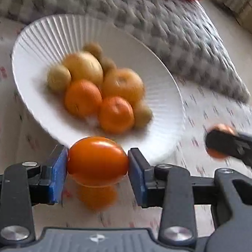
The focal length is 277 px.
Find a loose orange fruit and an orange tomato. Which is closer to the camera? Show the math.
Loose orange fruit: pixel (97, 196), depth ≈ 23.6 cm
Orange tomato: pixel (97, 166), depth ≈ 13.7 cm
Depths: 13.7 < 23.6
Closer to the camera: orange tomato
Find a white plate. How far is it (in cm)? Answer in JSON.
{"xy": [39, 43], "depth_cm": 30.7}
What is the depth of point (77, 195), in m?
0.250
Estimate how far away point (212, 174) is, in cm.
34.7
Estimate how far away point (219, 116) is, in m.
0.438
